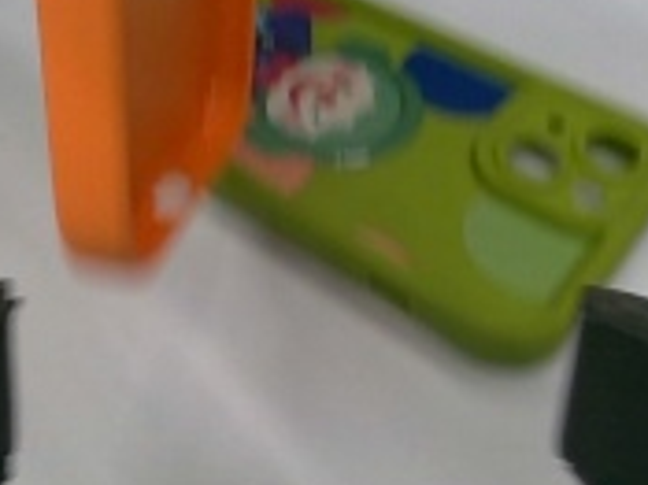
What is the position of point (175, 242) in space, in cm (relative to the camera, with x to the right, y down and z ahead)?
(-3.6, 0.0, 19.1)

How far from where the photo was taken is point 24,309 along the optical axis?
179mm

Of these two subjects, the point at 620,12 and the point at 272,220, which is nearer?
the point at 272,220

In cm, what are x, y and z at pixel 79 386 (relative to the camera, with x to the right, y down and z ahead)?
(-5.3, 3.1, 16.7)

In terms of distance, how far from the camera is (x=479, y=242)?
0.182 metres

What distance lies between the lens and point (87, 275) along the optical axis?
0.184m

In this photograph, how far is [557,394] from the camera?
0.565ft

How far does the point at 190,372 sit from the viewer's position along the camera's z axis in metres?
0.171

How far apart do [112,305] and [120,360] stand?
15 mm

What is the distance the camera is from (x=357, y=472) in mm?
160

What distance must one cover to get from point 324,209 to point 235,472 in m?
0.062

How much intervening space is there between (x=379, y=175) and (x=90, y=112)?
8.8 centimetres

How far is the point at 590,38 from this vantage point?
0.793ft

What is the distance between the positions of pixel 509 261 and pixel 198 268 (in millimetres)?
69

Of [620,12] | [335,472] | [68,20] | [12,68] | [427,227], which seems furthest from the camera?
[620,12]

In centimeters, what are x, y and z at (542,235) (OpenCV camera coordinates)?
(4.7, -0.1, 18.4)

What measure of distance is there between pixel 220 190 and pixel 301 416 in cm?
6.0

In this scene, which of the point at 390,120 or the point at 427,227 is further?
the point at 390,120

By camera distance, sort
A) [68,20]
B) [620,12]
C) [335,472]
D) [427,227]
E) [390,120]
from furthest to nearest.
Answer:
[620,12]
[390,120]
[427,227]
[335,472]
[68,20]

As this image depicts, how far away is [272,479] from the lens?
0.517 ft

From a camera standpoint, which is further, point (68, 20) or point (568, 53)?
point (568, 53)

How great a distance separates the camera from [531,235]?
18.4cm

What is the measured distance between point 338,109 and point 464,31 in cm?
5.9
